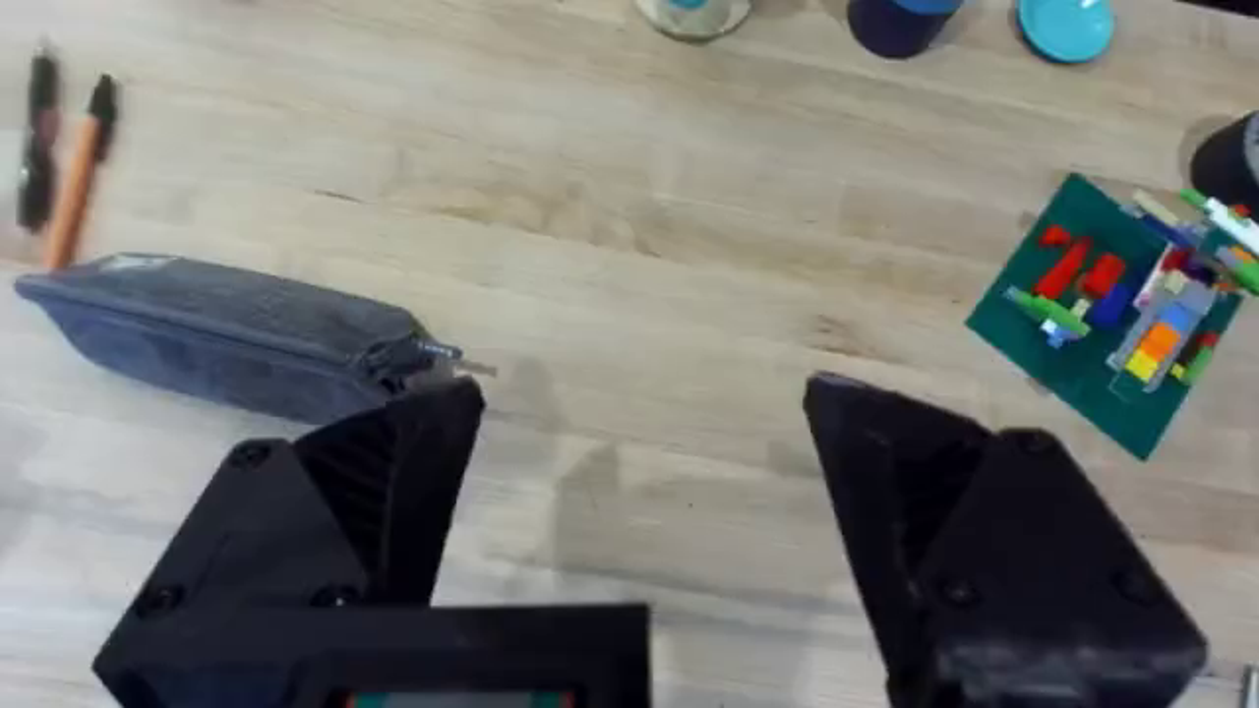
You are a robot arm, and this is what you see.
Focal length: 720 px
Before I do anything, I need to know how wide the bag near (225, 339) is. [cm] Approx. 8.3 cm.
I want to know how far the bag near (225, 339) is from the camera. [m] Approx. 0.395 m.
